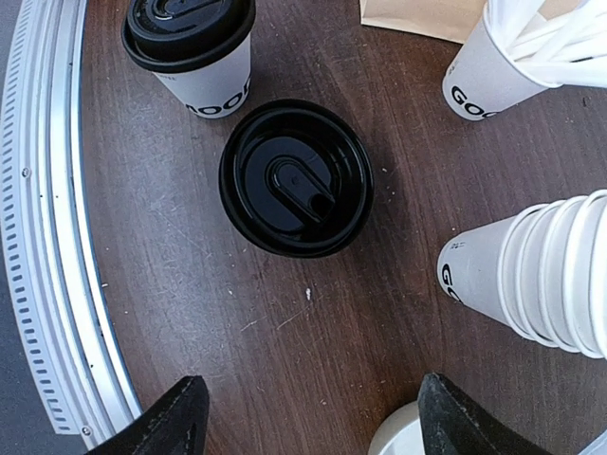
Homework: in the wrist camera image, how far above or below the gripper axis is the brown paper bag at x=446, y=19? No need to be exact.
A correction of 17 cm up.

Homework: in the wrist camera image, how far above or below the gripper axis is the cup at x=193, y=43? No need to be exact.
A correction of 12 cm up.

Approach-axis distance from fingertips to the cup at x=193, y=43, please. No need to be exact.
12 cm from the fingertips.

Quick check: fingertips to the brown paper bag, along the approach axis, how far? No need to be exact.
Roughly 26 cm.

L/R offset to the cup at x=193, y=43 from the tips? No need to be exact.
Approximately 7 cm to the left.

